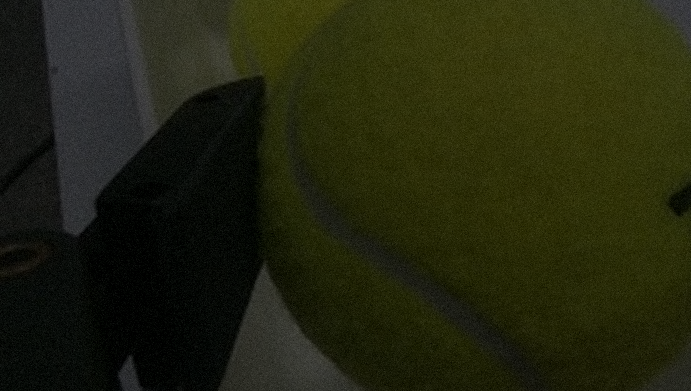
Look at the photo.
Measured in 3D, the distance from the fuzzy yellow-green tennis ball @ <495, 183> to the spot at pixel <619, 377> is 2.7 cm.
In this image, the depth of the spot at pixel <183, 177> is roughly 7.8 cm.
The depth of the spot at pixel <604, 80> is 5.9 cm.
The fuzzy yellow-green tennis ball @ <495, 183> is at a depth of 5.8 cm.
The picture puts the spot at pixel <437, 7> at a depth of 6.5 cm.
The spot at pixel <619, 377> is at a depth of 6.7 cm.
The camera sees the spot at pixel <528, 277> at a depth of 5.9 cm.
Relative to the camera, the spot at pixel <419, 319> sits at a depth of 6.5 cm.
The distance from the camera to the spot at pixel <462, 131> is 5.9 cm.
